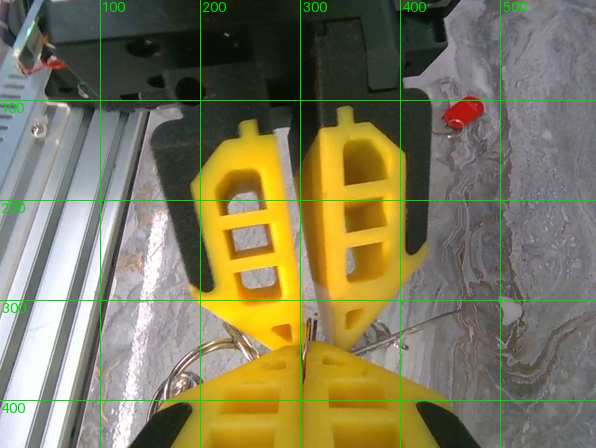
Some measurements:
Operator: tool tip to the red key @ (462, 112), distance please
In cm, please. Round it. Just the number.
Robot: 31
